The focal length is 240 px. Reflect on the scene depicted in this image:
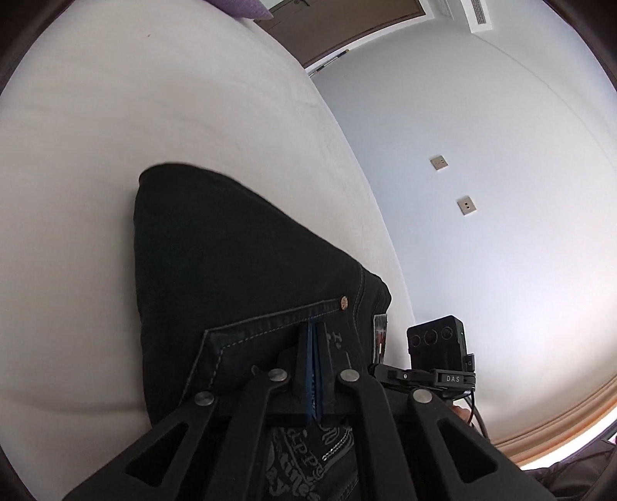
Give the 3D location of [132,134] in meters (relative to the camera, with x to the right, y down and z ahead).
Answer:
(-0.134, -0.102, 0.121)

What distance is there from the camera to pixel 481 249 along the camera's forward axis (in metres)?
1.070

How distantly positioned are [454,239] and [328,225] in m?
1.176

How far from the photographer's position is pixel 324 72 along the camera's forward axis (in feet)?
7.072

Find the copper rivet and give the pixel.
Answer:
(344, 303)

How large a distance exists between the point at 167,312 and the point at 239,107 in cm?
30.0

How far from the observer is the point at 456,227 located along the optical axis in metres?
1.166

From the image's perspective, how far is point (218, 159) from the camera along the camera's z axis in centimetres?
19.5

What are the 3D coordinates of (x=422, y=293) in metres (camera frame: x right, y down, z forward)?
(0.660, 0.150, 1.255)

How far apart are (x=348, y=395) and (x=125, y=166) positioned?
183 mm

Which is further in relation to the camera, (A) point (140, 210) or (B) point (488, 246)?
(B) point (488, 246)

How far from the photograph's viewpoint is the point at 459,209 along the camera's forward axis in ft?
3.797

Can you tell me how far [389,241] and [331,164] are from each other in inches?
9.83

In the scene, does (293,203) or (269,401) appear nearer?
(269,401)

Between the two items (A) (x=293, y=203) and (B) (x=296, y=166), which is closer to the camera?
(A) (x=293, y=203)

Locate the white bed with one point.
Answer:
(115, 115)

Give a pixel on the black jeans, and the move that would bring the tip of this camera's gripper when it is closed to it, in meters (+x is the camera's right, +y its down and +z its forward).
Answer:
[215,269], offset (-0.046, -0.034, -0.019)

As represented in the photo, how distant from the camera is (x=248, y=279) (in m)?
0.124

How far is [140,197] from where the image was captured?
0.097m

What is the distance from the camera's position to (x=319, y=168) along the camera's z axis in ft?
1.333
